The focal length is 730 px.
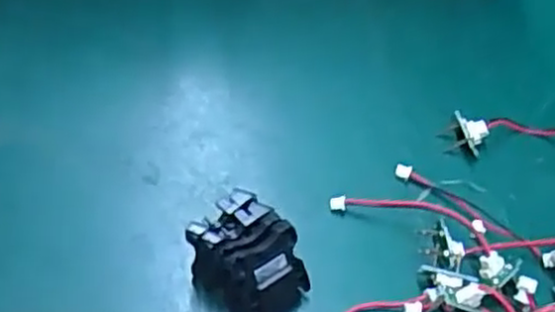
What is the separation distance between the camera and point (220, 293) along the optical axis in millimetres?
207

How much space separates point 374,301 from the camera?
20.6 centimetres

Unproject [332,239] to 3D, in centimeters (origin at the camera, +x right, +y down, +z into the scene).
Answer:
(1.7, 2.5, 22.0)

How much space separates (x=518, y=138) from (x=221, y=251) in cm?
11.7

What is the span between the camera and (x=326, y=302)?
20.5 cm

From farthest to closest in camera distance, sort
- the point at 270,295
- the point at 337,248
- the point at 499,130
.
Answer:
the point at 499,130 → the point at 337,248 → the point at 270,295

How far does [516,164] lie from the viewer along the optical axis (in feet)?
0.79

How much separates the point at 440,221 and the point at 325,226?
3.5 cm

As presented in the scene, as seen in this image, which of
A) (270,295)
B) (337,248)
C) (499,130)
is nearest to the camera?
(270,295)

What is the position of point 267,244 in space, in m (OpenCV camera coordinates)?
(-0.003, 0.024, 0.193)

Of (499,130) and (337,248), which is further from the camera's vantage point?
(499,130)

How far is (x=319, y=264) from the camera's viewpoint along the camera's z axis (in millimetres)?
213

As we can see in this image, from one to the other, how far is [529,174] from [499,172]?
0.01 metres

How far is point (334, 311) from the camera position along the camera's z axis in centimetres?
20.4

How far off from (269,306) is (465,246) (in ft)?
0.21

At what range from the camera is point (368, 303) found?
206 mm

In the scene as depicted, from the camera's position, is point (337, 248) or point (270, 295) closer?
point (270, 295)

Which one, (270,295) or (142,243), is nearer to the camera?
(270,295)

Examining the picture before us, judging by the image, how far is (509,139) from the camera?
247 mm

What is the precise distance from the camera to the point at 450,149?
244mm

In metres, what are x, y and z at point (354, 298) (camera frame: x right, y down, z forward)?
(0.022, 0.041, 0.206)

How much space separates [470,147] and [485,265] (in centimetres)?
5.0
